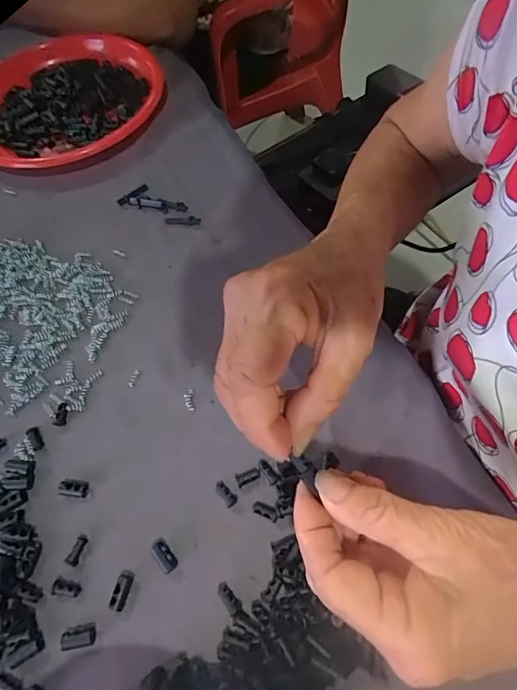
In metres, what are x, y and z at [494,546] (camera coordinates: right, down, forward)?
(0.091, 0.077, 0.171)

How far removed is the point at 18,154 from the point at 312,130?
0.43 m

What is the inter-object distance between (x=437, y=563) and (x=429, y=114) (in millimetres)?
262

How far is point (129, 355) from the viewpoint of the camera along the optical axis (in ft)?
1.11

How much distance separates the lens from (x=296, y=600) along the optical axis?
0.843 feet

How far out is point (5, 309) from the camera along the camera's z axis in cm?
36.8

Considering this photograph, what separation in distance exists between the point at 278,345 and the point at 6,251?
33.3 cm

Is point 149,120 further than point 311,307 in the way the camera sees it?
Yes

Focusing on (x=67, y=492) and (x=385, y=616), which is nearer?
(x=385, y=616)

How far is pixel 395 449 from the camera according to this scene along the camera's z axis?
0.29m

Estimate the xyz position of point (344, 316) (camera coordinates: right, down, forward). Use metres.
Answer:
(0.038, -0.013, 0.191)

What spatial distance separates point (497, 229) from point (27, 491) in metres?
0.34

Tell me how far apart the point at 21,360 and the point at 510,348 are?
0.34m

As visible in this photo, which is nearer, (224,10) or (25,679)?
(25,679)

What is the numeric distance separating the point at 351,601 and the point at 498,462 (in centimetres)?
14.9

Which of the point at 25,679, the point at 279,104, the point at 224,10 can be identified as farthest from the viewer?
the point at 279,104

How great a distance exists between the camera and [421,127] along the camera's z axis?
0.933 feet

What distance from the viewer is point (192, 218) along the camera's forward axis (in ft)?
1.30

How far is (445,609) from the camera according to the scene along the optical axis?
0.17 metres

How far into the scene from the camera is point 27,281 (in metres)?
0.38

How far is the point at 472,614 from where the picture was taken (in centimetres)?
16.2

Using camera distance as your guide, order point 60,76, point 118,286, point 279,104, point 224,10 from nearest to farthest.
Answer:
1. point 118,286
2. point 60,76
3. point 224,10
4. point 279,104

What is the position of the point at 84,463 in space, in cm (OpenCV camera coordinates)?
(-12.2, 8.2, 30.7)
